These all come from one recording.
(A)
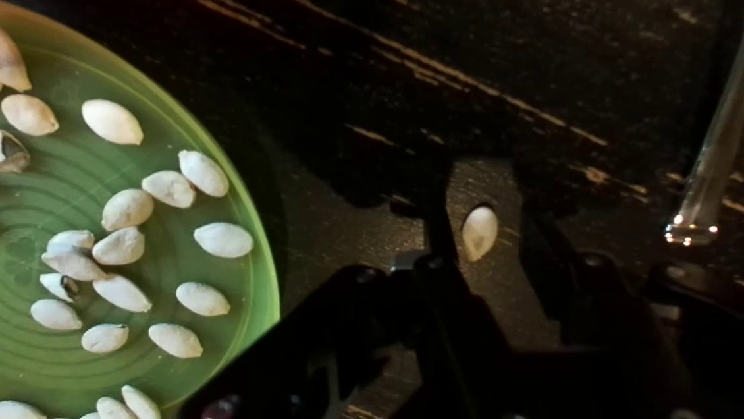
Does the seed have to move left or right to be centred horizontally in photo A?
right
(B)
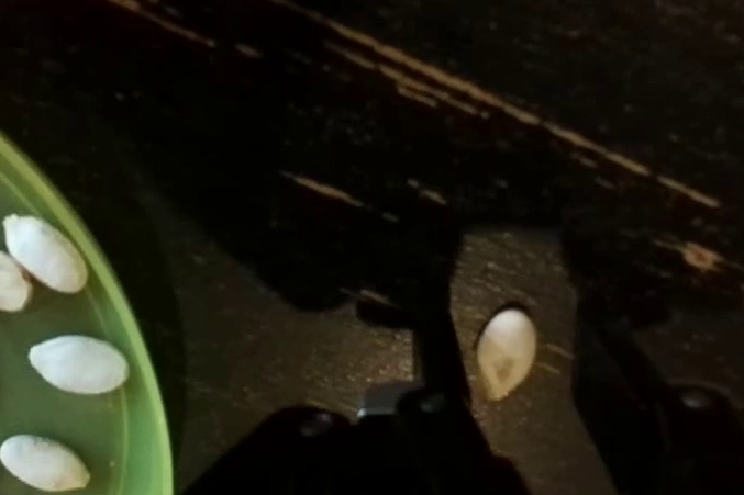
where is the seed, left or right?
left
